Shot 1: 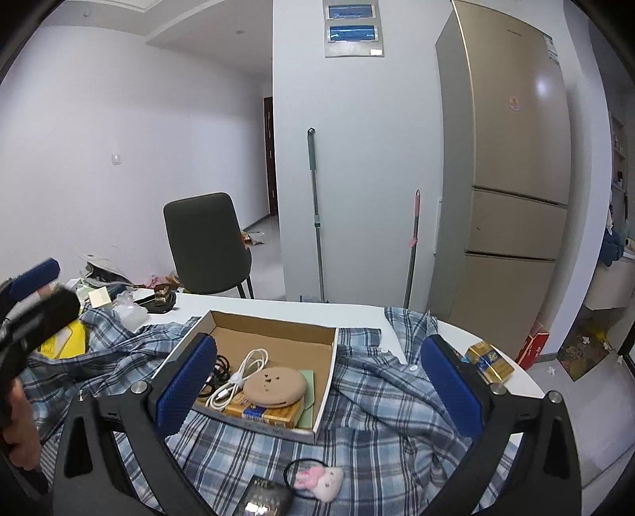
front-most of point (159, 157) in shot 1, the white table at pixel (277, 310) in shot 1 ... white table at pixel (277, 310) in shot 1
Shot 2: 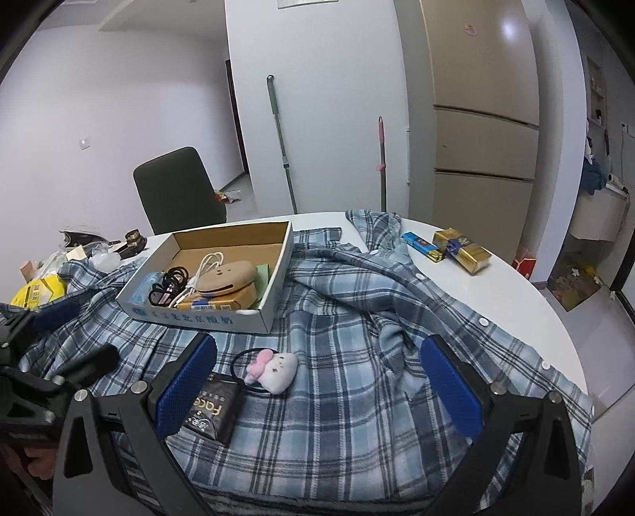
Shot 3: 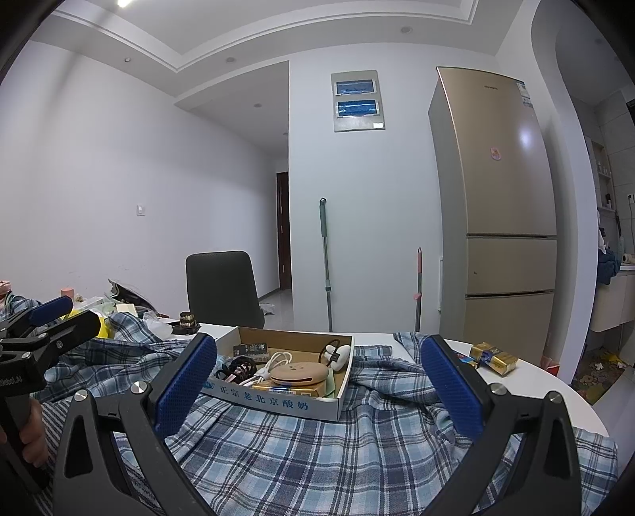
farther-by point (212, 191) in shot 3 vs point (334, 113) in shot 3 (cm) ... 122
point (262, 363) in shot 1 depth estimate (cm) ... 34
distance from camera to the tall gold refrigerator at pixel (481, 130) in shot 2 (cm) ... 66
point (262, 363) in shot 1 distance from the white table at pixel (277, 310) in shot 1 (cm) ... 18
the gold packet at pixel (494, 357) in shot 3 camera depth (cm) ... 31
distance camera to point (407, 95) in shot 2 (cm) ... 100
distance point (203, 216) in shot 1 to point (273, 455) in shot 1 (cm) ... 104
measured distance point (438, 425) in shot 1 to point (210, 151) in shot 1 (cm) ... 310
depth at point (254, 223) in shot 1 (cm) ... 383
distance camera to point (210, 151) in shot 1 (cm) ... 251
